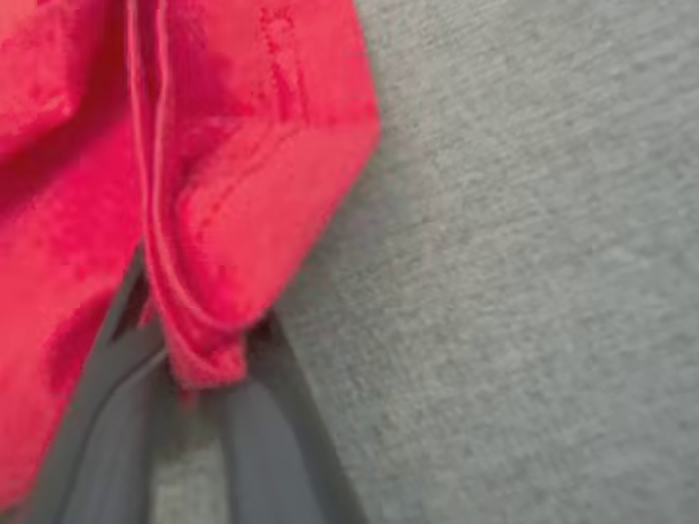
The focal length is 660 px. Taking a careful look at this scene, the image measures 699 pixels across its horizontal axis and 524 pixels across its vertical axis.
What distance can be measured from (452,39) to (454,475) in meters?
0.072

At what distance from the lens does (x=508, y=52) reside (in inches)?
4.73

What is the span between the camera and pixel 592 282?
0.106 m

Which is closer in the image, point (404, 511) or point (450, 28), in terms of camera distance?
point (404, 511)

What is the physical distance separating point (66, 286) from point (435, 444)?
64 mm

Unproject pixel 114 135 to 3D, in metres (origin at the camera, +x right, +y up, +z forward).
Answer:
(-0.043, 0.023, 0.116)

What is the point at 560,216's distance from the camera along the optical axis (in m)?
0.110

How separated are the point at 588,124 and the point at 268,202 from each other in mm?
51

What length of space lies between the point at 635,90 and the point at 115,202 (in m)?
0.086

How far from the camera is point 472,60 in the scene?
12.1cm

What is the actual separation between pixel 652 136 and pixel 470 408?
4.9 cm

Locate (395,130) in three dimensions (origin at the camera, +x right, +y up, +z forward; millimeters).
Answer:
(8, 23, 119)

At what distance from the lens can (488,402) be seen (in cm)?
10.3

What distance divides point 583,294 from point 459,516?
1.39 inches

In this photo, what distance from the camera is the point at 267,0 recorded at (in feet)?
0.413

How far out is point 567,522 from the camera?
0.098 metres

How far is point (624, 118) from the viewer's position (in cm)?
11.3

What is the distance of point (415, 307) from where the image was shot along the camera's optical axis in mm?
109

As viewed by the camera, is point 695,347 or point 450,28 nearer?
point 695,347

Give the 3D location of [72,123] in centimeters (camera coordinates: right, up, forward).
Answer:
(-5.2, 2.6, 11.8)
